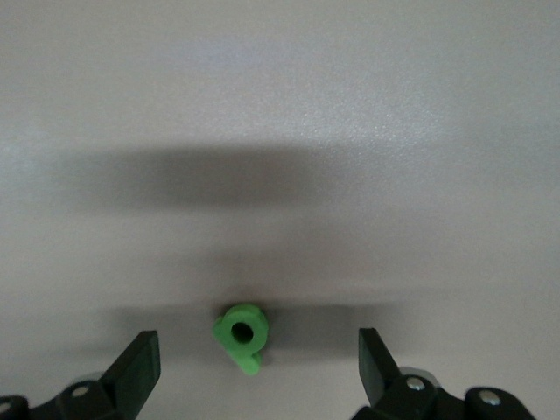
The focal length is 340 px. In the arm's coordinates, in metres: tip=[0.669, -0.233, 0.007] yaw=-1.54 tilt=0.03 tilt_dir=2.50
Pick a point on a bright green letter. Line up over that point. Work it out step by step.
Bright green letter: pixel (241, 335)
Spot straight below the gripper: (259, 334)
Gap right in the image ≈ -0.009 m
Gap up in the image ≈ -0.003 m
Image right, in the arm's axes = (cos(yaw), sin(yaw)) = (cos(-1.54), sin(-1.54)) = (0.031, -1.000)
Image up, in the arm's axes = (-sin(yaw), cos(yaw)) = (1.000, 0.031)
Move = gap right * image right + gap up * image up = -0.009 * (0.031, -1.000) + (-0.003) * (1.000, 0.031) = (-0.003, 0.009) m
New position = tip + move = (0.669, -0.233) + (-0.003, 0.009) = (0.666, -0.224) m
Length of the move = sqrt((-0.003)^2 + 0.009^2) = 0.009 m
Lined up to begin with (within 0.02 m)? 0.009 < 0.02, so yes
